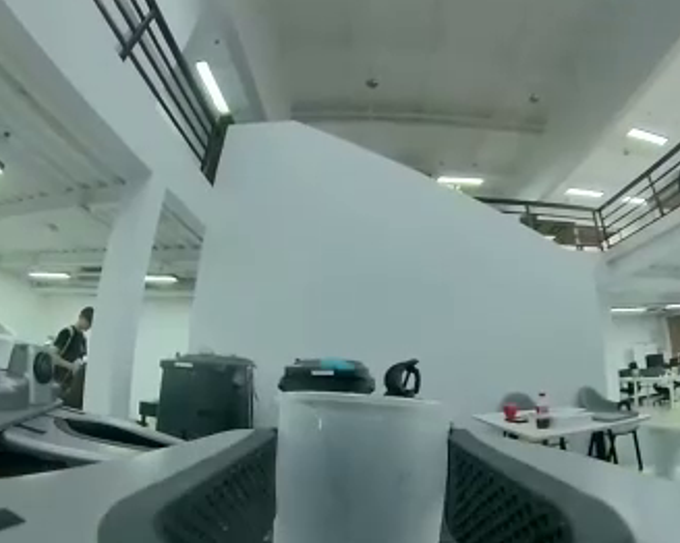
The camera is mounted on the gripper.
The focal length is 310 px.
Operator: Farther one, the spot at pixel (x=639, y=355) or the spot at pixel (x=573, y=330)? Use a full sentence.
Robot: Between the spot at pixel (x=639, y=355) and the spot at pixel (x=573, y=330), the greater distance from the camera belongs to the spot at pixel (x=639, y=355).
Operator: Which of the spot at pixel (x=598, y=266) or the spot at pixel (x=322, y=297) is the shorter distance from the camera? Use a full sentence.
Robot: Of the spot at pixel (x=598, y=266) and the spot at pixel (x=322, y=297), nearest the camera position is the spot at pixel (x=322, y=297).
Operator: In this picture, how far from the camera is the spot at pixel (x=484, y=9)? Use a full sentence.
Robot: The camera sees the spot at pixel (x=484, y=9) at a depth of 3.65 meters.
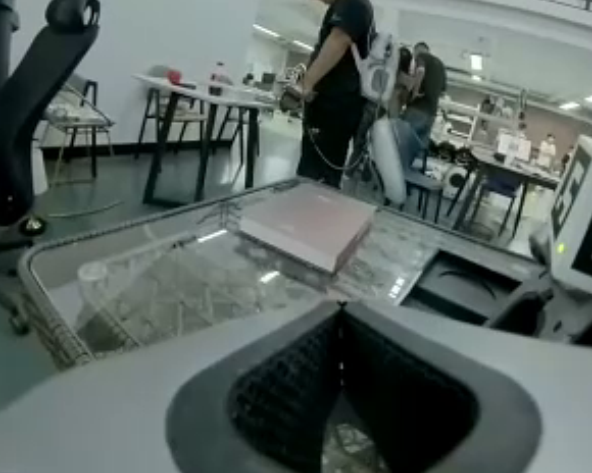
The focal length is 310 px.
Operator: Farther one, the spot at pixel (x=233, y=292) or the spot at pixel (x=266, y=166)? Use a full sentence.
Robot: Between the spot at pixel (x=233, y=292) and the spot at pixel (x=266, y=166), the greater distance from the camera belongs to the spot at pixel (x=266, y=166).
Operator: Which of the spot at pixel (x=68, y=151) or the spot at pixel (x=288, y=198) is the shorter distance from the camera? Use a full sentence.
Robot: Of the spot at pixel (x=68, y=151) and the spot at pixel (x=288, y=198), nearest the camera position is the spot at pixel (x=288, y=198).
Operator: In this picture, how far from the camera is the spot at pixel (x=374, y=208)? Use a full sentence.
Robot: The camera sees the spot at pixel (x=374, y=208) at a depth of 0.58 meters.
